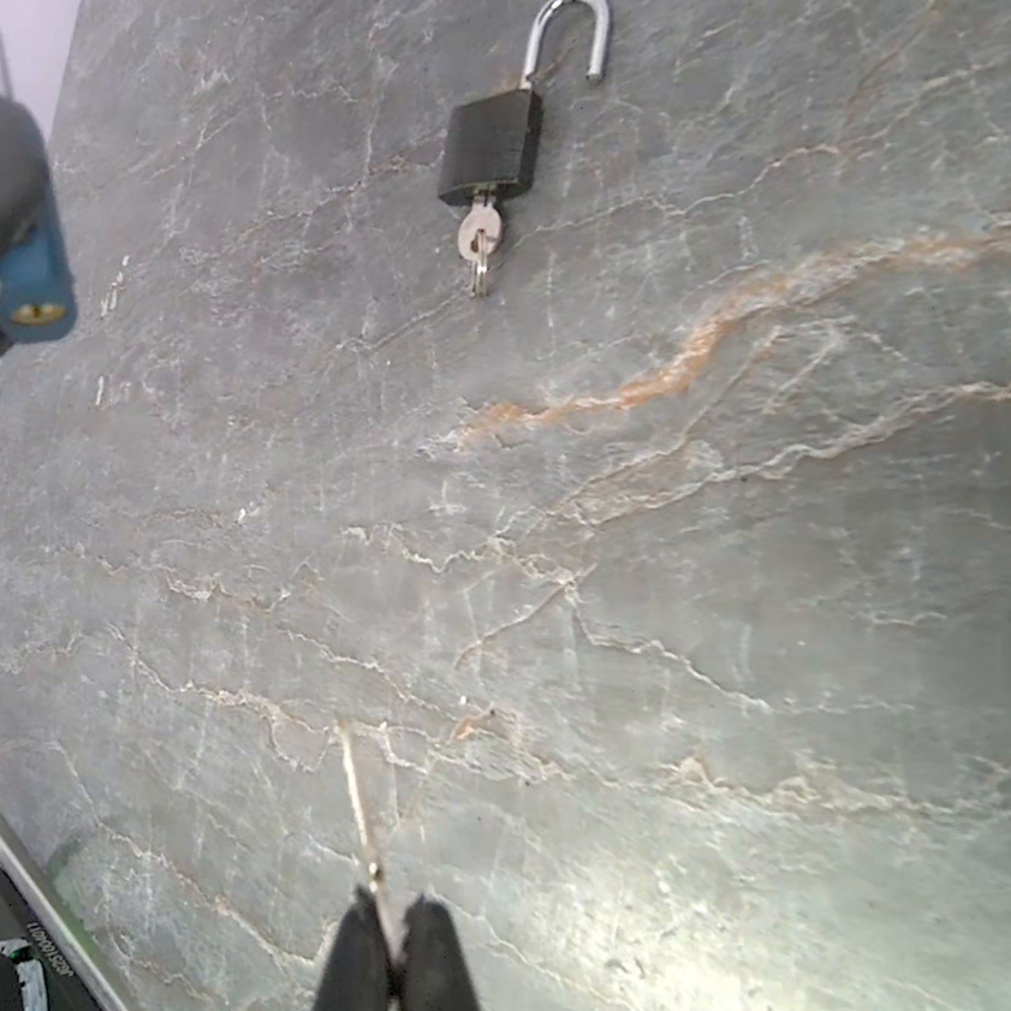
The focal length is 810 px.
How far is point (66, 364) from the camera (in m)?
0.484
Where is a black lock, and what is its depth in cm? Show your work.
Position in the image: (492, 129)
Edge pixels: (485, 195), (497, 94)
Span in the image = sqrt((497 - 485)^2 + (195 - 94)^2) = 102 px
Real span: about 3.2 cm
Distance = focal length * real span / span in the image = 810 * 3.2 / 102 = 25.4 cm
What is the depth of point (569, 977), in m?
0.205
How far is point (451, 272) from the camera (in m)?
0.273
